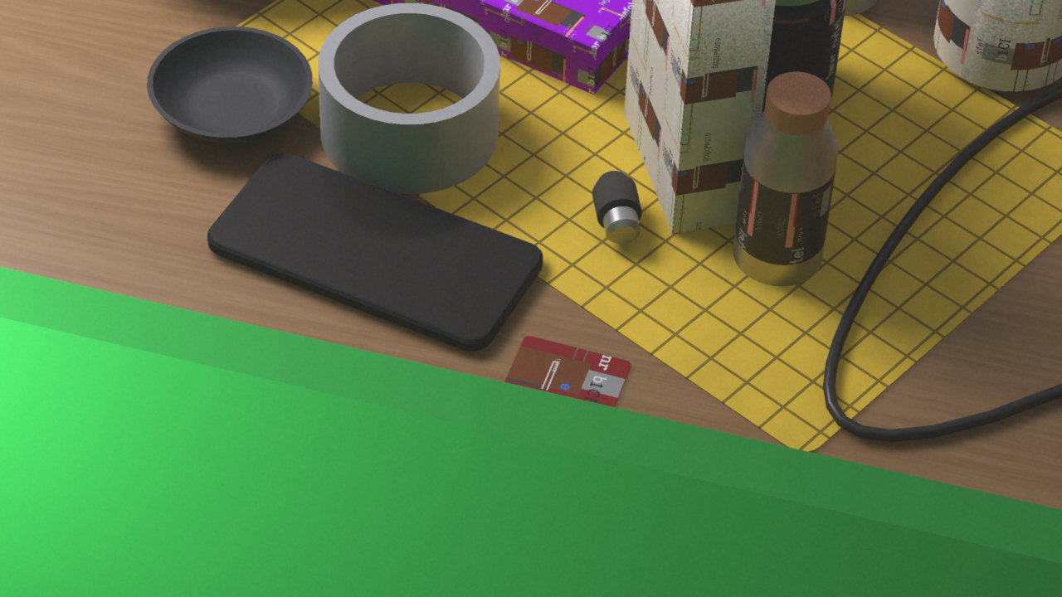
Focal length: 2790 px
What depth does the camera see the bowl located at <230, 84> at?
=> Close to 1.46 m.
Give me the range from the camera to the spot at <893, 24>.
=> I'd say 1.51 m.
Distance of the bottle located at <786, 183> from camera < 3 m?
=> yes
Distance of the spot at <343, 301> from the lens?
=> Maybe 1.35 m.
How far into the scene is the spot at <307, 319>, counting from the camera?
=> 1.35 m from the camera.
